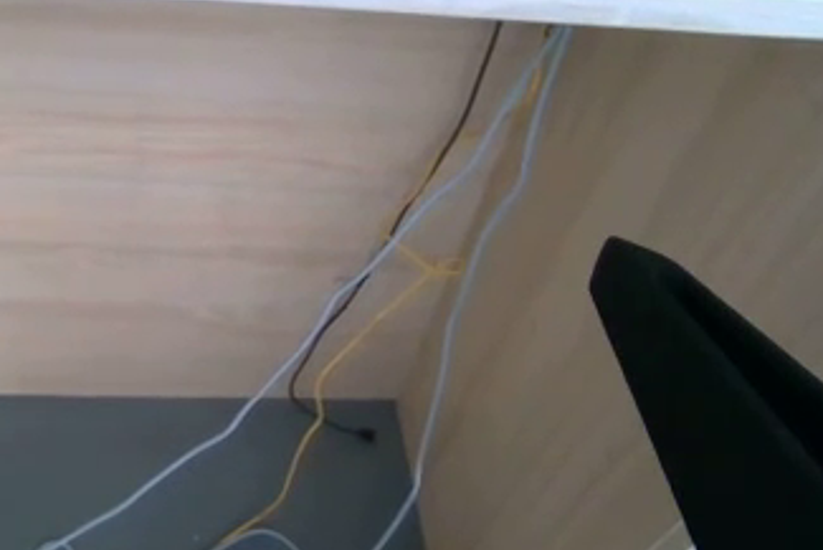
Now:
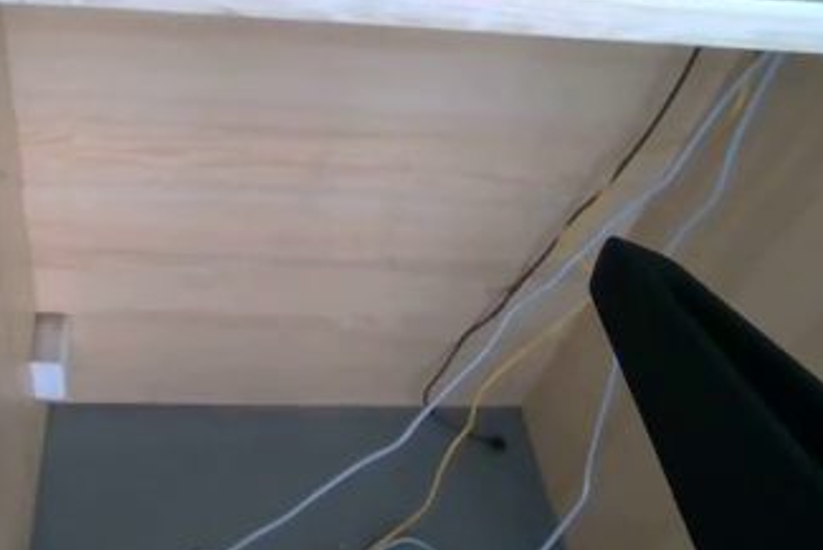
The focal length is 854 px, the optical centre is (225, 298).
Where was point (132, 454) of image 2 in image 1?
out of view
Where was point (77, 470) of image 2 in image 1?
out of view
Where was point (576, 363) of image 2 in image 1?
[429, 354]
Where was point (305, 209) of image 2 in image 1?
[134, 196]
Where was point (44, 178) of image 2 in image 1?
out of view
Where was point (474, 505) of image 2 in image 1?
[336, 498]
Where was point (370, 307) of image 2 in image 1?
[221, 297]
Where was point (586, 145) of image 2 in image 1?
[405, 132]
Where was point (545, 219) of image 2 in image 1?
[380, 207]
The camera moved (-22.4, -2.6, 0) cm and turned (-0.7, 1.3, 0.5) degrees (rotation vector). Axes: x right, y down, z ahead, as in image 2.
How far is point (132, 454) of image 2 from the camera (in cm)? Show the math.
Same point in image 1: out of view, so can't triangulate
Depth by eye ≈ 122.3 cm
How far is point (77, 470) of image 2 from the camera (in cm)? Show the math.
Same point in image 1: out of view, so can't triangulate
Depth by eye ≈ 119.6 cm
